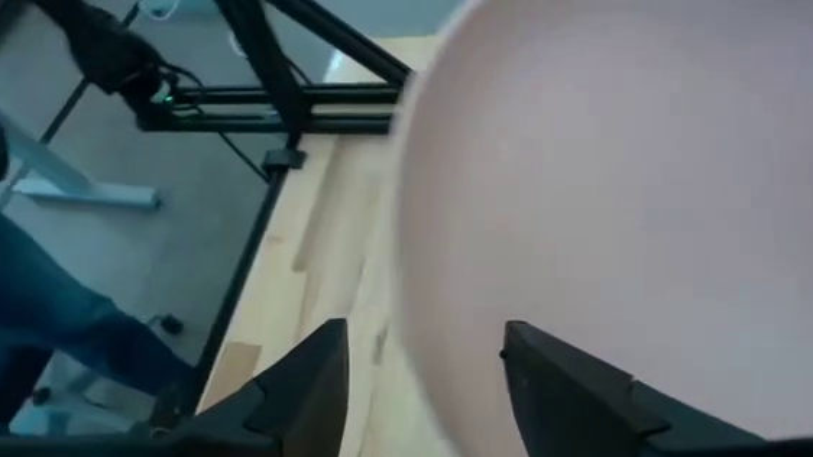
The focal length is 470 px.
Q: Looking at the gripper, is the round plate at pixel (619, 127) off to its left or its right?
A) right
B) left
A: A
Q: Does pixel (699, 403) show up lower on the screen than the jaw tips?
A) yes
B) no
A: A
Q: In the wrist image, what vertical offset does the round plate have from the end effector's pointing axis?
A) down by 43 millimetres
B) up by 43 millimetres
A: B
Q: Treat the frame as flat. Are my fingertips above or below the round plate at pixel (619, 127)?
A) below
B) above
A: A
